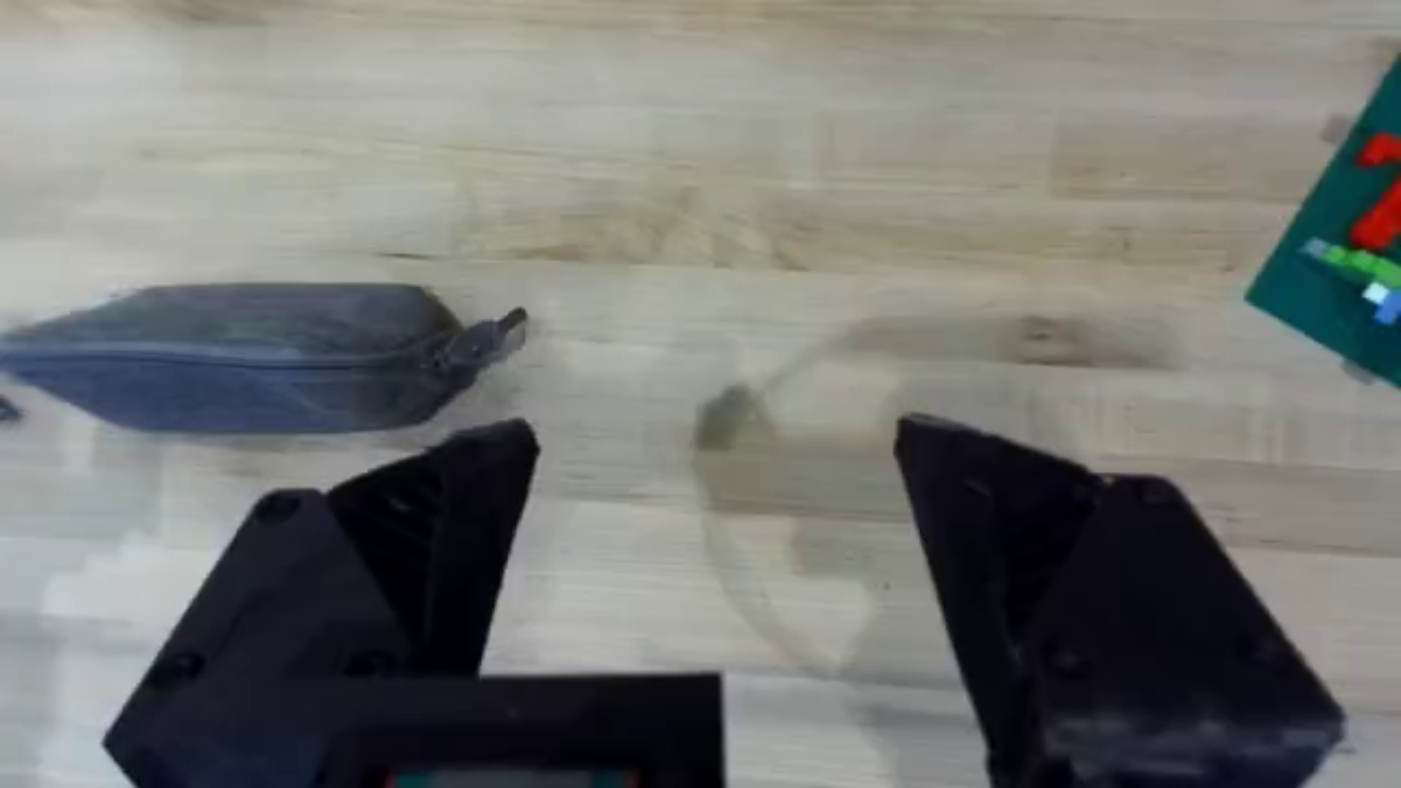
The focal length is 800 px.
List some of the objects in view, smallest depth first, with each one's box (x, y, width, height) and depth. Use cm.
- dark gray zipper pouch: [0, 285, 525, 148]; 37.5 cm
- green building block baseplate: [1246, 59, 155, 326]; 41.6 cm

